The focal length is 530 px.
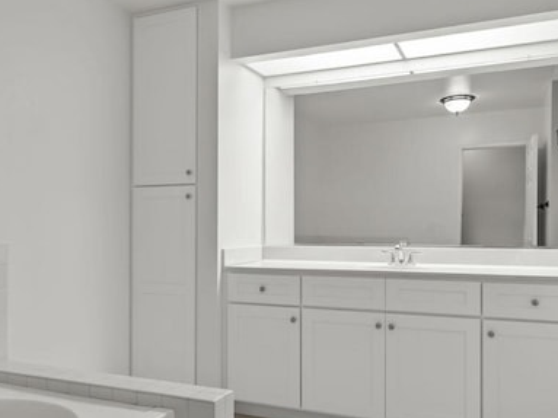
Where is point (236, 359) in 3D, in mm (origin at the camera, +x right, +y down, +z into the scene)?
(-234, 830, 2906)

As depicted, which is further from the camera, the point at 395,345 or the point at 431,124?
the point at 431,124

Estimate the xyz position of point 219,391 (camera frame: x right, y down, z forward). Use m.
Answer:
(-0.20, 0.60, 1.74)

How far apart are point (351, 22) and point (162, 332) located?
201 centimetres

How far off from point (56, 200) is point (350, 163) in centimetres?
171

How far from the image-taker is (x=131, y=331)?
309 cm

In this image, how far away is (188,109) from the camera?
3.02 meters

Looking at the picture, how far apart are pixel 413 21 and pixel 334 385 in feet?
6.20

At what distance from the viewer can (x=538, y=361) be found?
7.66ft

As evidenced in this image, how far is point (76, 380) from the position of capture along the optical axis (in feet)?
6.10

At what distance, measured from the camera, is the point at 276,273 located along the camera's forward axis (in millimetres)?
2856

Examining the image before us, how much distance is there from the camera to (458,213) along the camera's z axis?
303 cm

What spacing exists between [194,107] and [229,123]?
0.22 metres

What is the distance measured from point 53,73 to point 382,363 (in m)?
2.16

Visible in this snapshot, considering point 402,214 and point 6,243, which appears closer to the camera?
point 6,243

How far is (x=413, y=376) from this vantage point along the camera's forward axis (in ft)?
8.35

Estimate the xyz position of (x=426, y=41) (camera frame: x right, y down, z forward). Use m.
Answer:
(0.78, -0.89, 2.86)

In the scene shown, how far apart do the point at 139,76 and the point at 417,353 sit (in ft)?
7.16

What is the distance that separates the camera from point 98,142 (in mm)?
2901

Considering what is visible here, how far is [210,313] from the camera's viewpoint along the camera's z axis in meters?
2.94
